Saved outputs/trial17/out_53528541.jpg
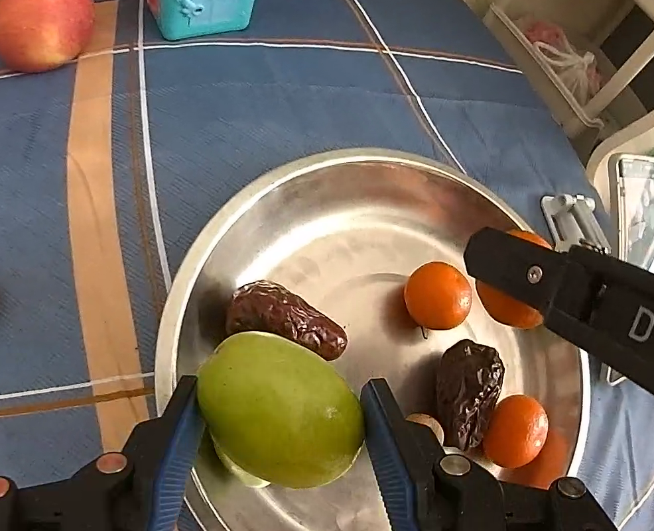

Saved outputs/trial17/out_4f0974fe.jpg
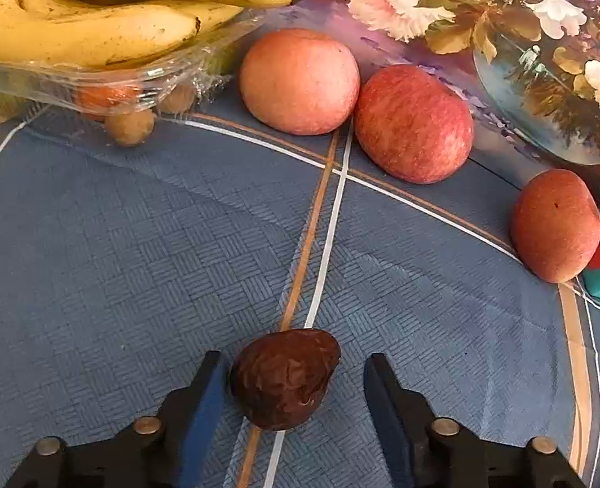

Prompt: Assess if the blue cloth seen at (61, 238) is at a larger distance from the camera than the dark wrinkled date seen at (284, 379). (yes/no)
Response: Yes.

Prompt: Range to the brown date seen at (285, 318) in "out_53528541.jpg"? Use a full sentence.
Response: Measured from the camera, the brown date seen at (285, 318) in "out_53528541.jpg" is 168 millimeters away.

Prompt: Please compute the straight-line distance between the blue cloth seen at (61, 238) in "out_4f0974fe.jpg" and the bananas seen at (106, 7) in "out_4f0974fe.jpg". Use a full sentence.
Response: Going straight from the blue cloth seen at (61, 238) in "out_4f0974fe.jpg" to the bananas seen at (106, 7) in "out_4f0974fe.jpg" covers 131 millimeters.

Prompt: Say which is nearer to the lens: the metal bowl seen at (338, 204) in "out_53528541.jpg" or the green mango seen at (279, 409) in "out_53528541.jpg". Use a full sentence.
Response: Checking the metal bowl seen at (338, 204) in "out_53528541.jpg" against the green mango seen at (279, 409) in "out_53528541.jpg", the one with less depth is the green mango.

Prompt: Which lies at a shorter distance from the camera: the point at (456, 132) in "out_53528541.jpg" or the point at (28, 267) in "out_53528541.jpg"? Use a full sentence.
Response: Of the point at (456, 132) in "out_53528541.jpg" and the point at (28, 267) in "out_53528541.jpg", the shallower in depth is the point at (28, 267) in "out_53528541.jpg".

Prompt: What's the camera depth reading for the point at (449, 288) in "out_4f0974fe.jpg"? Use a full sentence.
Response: The distance between the lens and the point at (449, 288) in "out_4f0974fe.jpg" is 177 millimeters.

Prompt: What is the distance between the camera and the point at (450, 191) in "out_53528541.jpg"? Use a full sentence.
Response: In camera coordinates, the point at (450, 191) in "out_53528541.jpg" has a depth of 230 millimeters.

